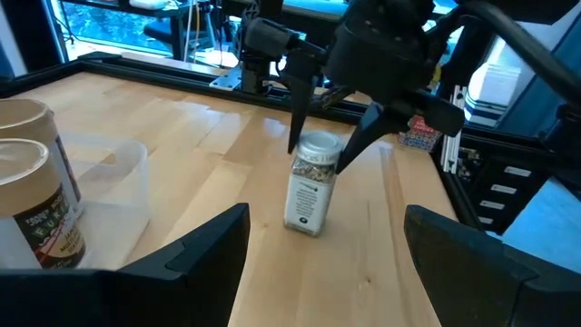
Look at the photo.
To grasp the white-capped spice jar near (311, 181), what opening width is needed?
4.2 cm

Set the gripper width for the cap near (320, 142): how wide is it?
The cap near (320, 142): about 4.0 cm.

